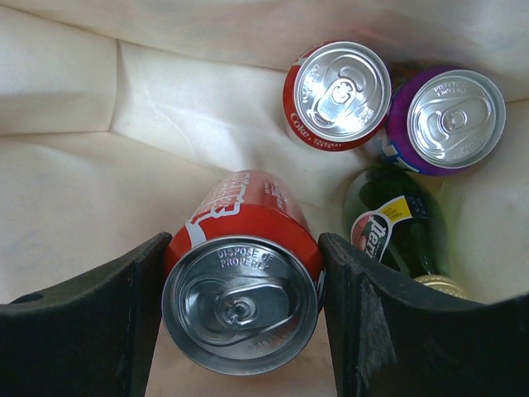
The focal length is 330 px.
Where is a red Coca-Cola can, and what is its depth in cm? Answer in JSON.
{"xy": [336, 91], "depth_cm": 18.0}
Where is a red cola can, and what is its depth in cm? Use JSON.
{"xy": [243, 291], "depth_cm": 11.1}
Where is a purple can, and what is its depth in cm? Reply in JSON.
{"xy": [445, 124], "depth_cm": 18.2}
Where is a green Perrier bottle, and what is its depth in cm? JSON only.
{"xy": [393, 221], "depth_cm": 18.0}
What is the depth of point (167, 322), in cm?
11.3
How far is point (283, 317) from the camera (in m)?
0.11
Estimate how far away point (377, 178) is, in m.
0.24
